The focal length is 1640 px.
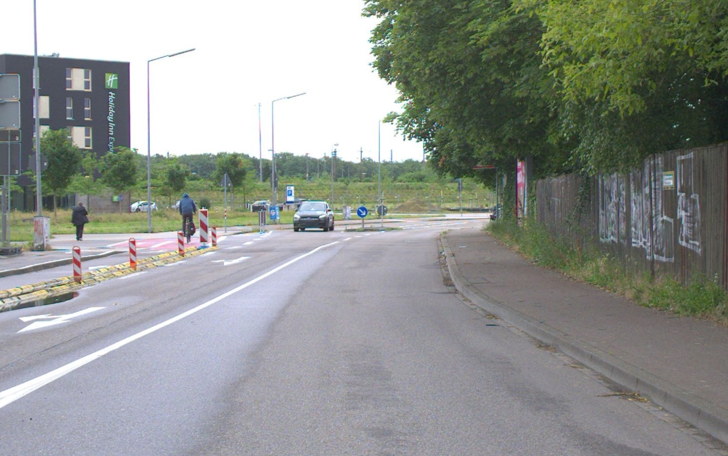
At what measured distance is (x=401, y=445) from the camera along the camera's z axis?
10863 mm

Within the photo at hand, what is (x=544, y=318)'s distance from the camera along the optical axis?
20.6 meters

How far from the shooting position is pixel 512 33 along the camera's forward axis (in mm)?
19739

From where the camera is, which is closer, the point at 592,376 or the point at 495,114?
the point at 592,376

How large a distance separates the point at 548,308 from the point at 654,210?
378cm

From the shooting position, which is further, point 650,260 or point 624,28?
point 650,260

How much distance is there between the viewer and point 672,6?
1157 centimetres

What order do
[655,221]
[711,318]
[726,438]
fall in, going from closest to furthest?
[726,438] < [711,318] < [655,221]

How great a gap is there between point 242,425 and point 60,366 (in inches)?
183

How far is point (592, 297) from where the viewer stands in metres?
24.4

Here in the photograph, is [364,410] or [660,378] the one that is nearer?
[364,410]

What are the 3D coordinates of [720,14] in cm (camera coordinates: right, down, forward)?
(258, -153, 1193)

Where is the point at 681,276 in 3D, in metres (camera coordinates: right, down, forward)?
(4.44, 0.67, 23.01)

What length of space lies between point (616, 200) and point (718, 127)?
175 inches

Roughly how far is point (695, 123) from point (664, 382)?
15.2 meters

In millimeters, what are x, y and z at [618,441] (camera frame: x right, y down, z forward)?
(1710, 1427, 11089)

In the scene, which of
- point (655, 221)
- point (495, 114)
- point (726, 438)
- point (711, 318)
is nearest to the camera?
point (726, 438)

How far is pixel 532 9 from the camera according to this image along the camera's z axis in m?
18.4

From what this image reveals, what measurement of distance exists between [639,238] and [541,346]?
31.2 feet

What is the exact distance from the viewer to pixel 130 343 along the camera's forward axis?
1844cm

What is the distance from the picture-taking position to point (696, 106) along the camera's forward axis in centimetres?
2798

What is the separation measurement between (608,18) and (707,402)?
9.73 feet

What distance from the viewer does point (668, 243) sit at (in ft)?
78.0
